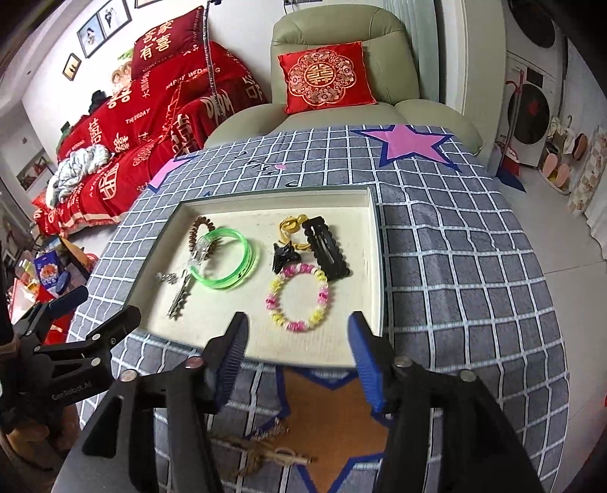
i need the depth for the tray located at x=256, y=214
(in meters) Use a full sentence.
Looking through the camera, the tray located at x=256, y=214 is about 0.321 m away.

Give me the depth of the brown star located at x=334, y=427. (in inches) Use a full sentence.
The brown star located at x=334, y=427 lies at roughly 6.1 in from the camera.

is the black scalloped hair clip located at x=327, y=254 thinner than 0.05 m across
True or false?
True.

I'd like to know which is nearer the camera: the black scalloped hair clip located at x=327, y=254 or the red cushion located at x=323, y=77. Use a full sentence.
Comparing how far the black scalloped hair clip located at x=327, y=254 and the red cushion located at x=323, y=77 are from the camera, the nearer is the black scalloped hair clip.

